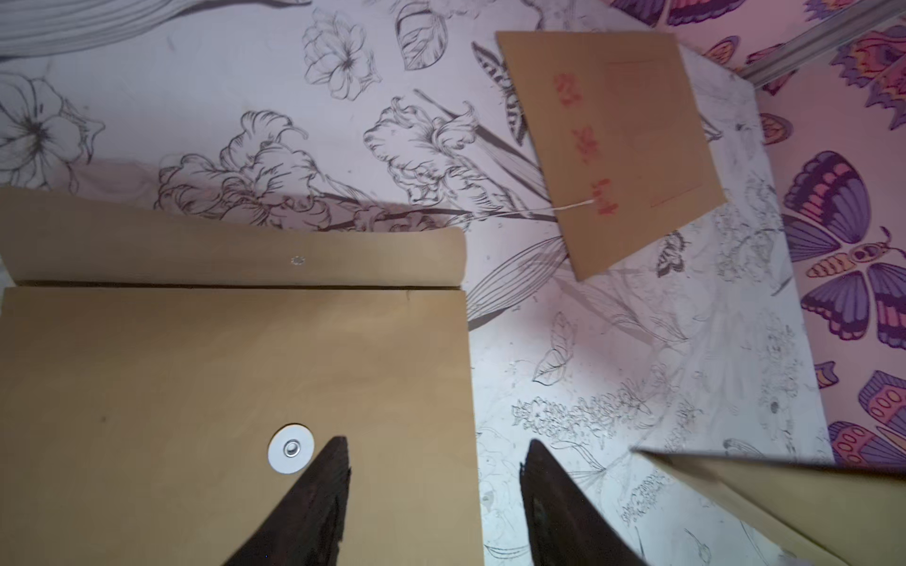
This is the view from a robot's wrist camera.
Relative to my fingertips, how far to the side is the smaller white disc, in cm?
8.3 centimetres left, more or less.
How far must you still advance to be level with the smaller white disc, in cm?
5.7 centimetres or so.
